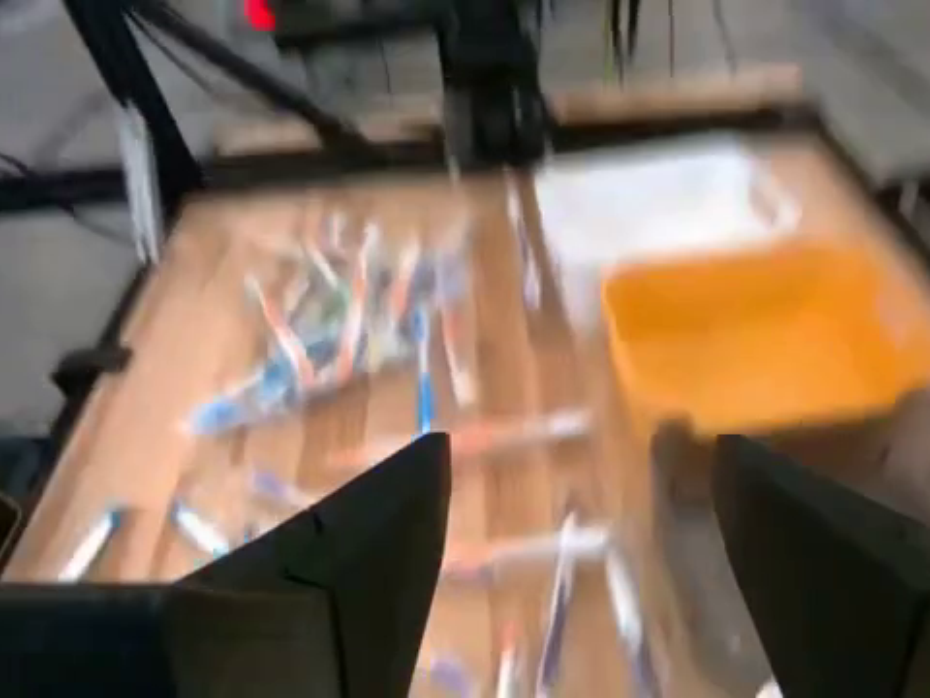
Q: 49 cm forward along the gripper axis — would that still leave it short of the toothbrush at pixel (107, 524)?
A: Nope.
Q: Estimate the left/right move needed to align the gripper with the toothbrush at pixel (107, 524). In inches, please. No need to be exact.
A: Left: 12 in.
